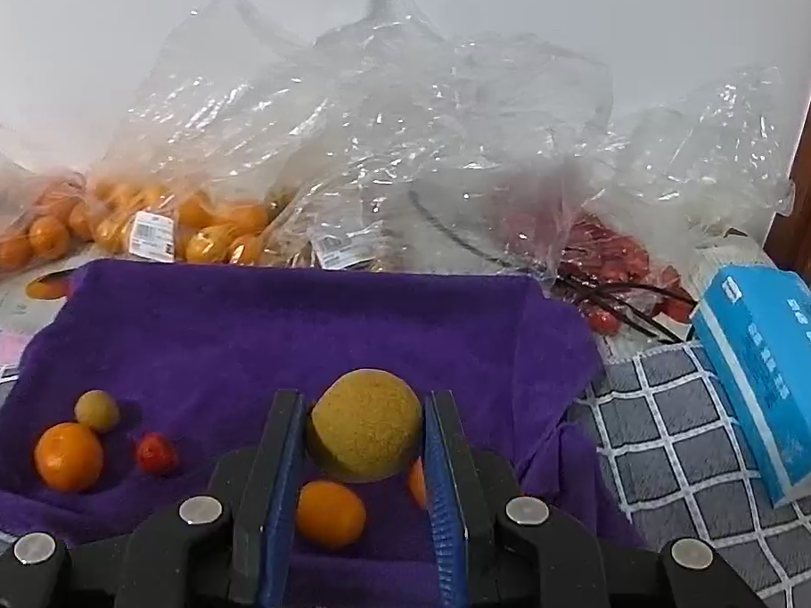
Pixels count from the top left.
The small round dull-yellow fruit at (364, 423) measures 1 in across.
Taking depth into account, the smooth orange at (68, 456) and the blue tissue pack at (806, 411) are 16 in apart.
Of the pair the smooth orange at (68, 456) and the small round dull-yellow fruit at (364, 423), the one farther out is the smooth orange.
